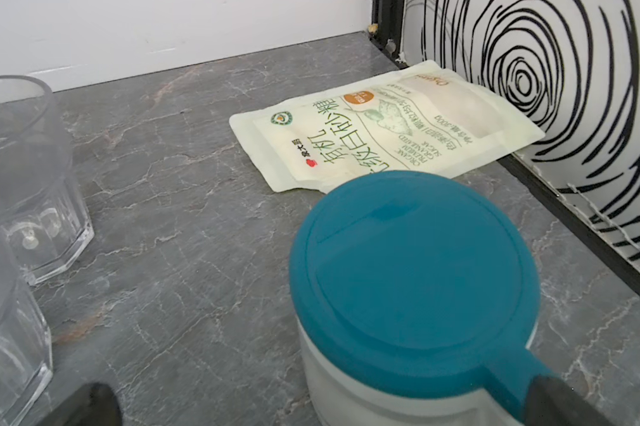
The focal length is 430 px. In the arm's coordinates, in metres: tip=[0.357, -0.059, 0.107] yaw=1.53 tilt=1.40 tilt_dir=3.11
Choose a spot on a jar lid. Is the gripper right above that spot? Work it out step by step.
Jar lid: pixel (410, 266)
Going straight down, the gripper lands: below the picture
Gap right in the picture ≈ 0.031 m
Gap up in the picture ≈ 0.049 m
Picture right, in the arm's axes = (cos(yaw), sin(yaw)) = (cos(1.53), sin(1.53)) = (0.041, 0.999)
Picture up, in the arm's axes = (-sin(yaw), cos(yaw)) = (-0.999, 0.041)
Move = gap right · picture right + gap up · picture up = 0.031 · (0.041, 0.999) + 0.049 · (-0.999, 0.041) = (-0.048, 0.033) m
New position = tip + move = (0.357, -0.059) + (-0.048, 0.033) = (0.309, -0.026) m
Length of the move = √((-0.048)² + 0.033²) = 0.058 m
Lined up (within 0.02 m)? 0.058 ≥ 0.02, so no
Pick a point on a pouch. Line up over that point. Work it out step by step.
Pouch: pixel (383, 129)
Going straight down, the gripper lands: below the picture
Gap right in the picture ≈ 0.048 m
Gap up in the picture ≈ 0.232 m
Picture right, in the arm's axes = (cos(yaw), sin(yaw)) = (cos(1.53), sin(1.53)) = (0.041, 0.999)
Picture up, in the arm's axes = (-sin(yaw), cos(yaw)) = (-0.999, 0.041)
Move = gap right · picture right + gap up · picture up = 0.048 · (0.041, 0.999) + 0.232 · (-0.999, 0.041) = (-0.230, 0.057) m
New position = tip + move = (0.357, -0.059) + (-0.230, 0.057) = (0.127, -0.002) m
Length of the move = √((-0.230)² + 0.057²) = 0.237 m
Lined up already (within 0.02 m)? 0.237 ≥ 0.02, so no
